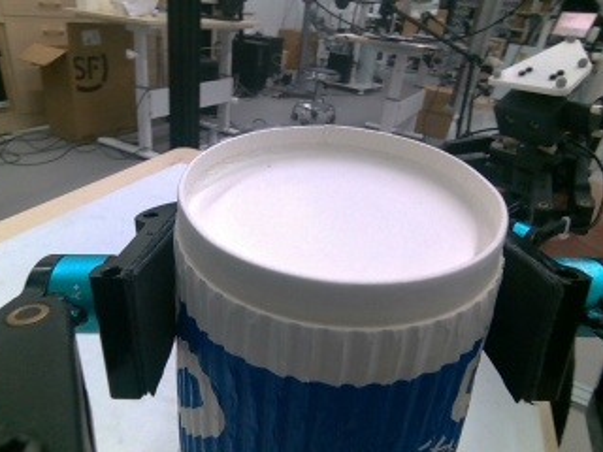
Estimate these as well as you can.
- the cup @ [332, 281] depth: 6.0 cm.
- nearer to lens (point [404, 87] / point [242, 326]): Point [242, 326].
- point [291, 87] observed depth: 454.9 cm.
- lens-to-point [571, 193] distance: 25.6 cm.
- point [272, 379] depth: 6.7 cm.
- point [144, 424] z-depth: 25.6 cm.
